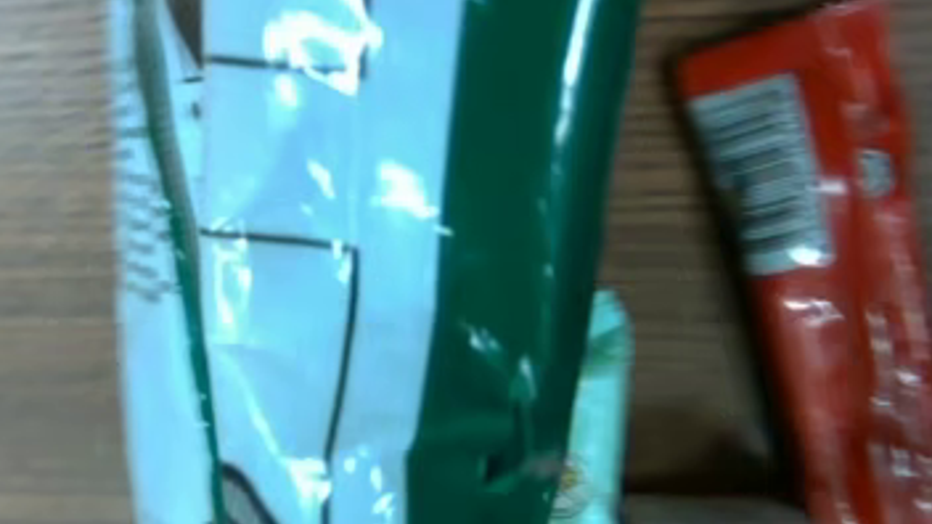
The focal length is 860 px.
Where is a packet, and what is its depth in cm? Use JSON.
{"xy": [409, 279], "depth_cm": 6.1}
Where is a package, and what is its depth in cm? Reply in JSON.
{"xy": [790, 88], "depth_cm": 14.1}
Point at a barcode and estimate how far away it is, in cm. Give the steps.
Position in the image: (755, 128)
Opposite edges: (741, 89), (793, 269)
Size in pixels = √((793 − 741)² + (269 − 89)²) = 187 px
True size ≈ 3.2 cm
Distance = focal length × true size ÷ size in pixels = 860 × 3.2 ÷ 187 = 14.7 cm
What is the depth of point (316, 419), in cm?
6.4
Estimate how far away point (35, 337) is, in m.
0.185
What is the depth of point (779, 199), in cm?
14.5
